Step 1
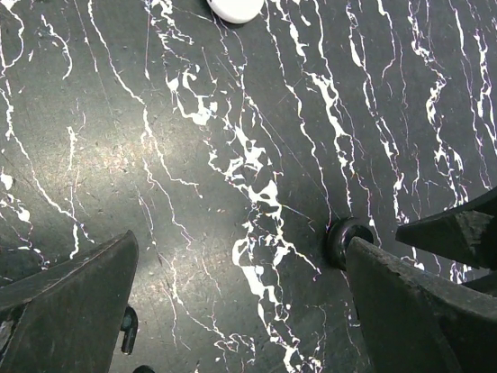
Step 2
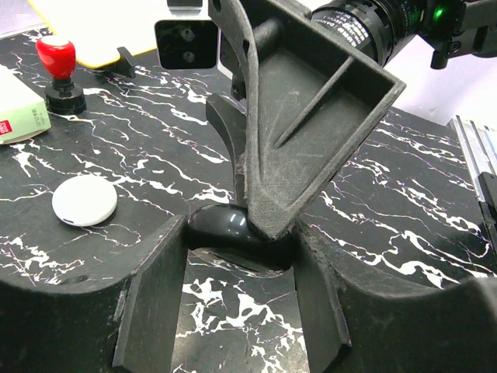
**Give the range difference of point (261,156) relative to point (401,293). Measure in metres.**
0.054

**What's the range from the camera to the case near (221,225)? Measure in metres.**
0.114

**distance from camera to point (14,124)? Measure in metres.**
0.285

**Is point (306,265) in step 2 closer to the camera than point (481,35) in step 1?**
yes

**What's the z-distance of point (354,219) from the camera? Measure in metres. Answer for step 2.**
0.333

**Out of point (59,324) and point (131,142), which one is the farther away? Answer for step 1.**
point (131,142)

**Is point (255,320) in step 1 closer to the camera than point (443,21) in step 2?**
no

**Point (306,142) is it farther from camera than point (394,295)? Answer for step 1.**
yes

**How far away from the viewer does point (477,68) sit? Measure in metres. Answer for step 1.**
0.463

